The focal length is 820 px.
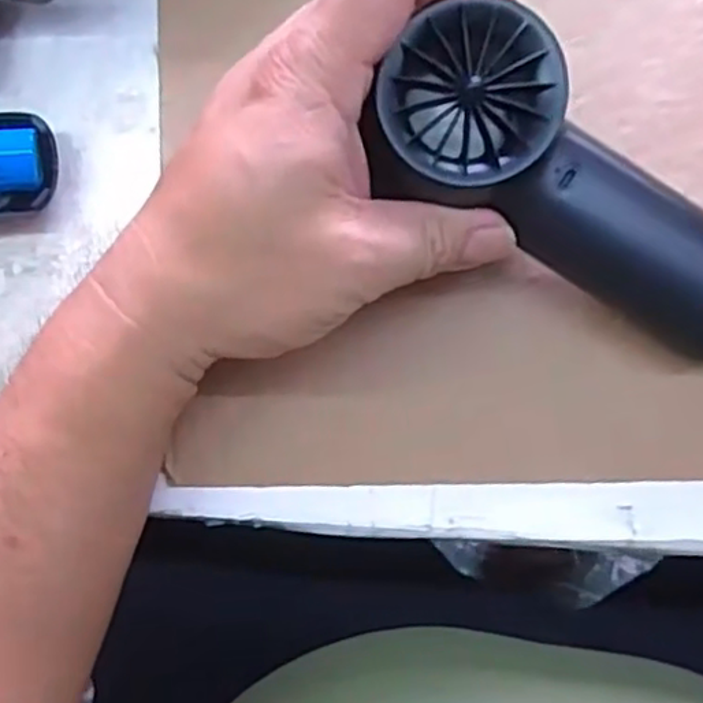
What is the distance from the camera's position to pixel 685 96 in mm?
328

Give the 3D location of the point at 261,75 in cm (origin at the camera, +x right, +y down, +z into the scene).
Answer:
(-2.9, -8.1, 25.1)

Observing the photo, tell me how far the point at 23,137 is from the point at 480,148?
0.165m

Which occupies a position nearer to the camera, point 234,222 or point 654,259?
point 234,222

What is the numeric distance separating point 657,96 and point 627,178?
62mm

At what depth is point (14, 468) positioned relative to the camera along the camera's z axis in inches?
9.45

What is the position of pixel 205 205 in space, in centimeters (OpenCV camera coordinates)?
(-4.5, -4.2, 24.3)

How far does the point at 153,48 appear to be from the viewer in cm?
33.2

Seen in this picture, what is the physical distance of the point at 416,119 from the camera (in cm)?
26.6

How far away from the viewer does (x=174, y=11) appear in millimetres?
333

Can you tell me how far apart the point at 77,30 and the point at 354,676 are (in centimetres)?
29.7

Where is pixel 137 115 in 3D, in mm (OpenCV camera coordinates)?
(-87, -93, 328)

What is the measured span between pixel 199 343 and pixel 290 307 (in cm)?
3.2

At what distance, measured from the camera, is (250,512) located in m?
0.305

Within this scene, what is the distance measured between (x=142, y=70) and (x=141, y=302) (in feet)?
0.420

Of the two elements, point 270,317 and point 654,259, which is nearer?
point 270,317

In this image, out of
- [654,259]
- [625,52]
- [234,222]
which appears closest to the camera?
[234,222]

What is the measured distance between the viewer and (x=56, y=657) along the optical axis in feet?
0.835

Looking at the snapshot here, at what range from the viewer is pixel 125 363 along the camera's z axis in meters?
0.249

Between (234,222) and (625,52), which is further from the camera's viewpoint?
(625,52)

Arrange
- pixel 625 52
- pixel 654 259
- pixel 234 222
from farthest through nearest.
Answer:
pixel 625 52 > pixel 654 259 > pixel 234 222

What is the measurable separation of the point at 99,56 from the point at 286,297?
0.156 metres

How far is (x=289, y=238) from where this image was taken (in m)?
0.241
